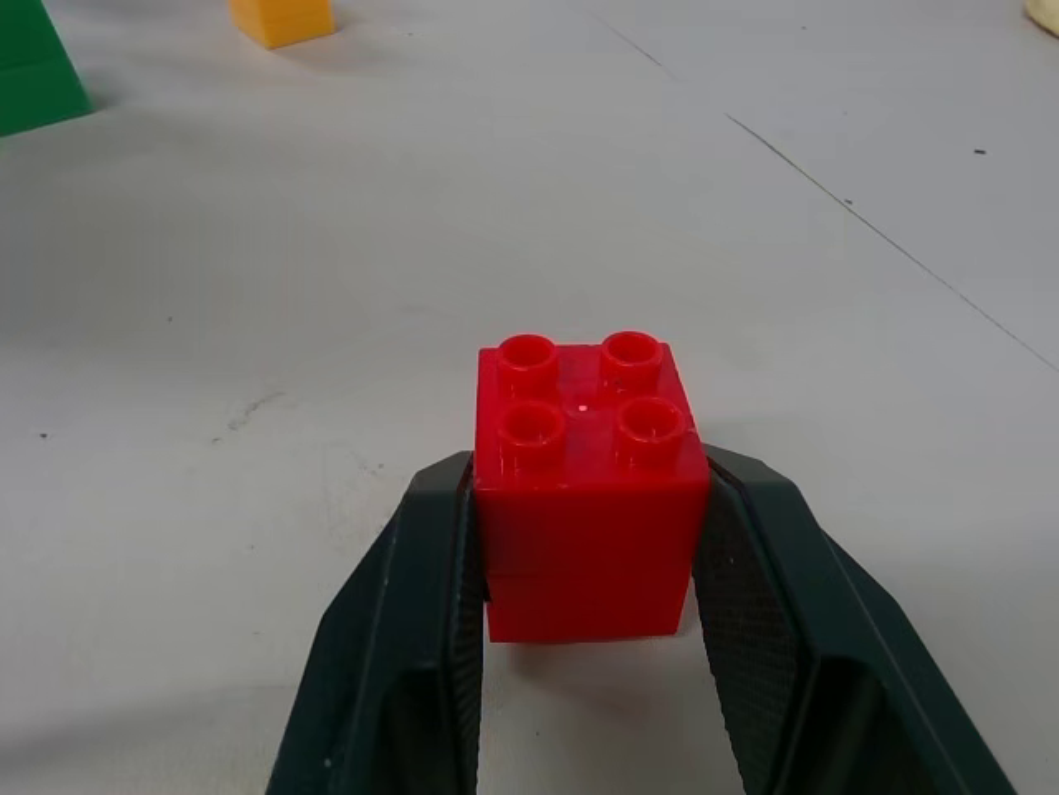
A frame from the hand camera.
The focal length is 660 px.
open gripper how much for the four-studded red cube at (x=589, y=482)?
=> I'd put it at 27 mm.
Figure out the length of the four-studded red cube at (x=589, y=482).
=> Approximately 43 mm.
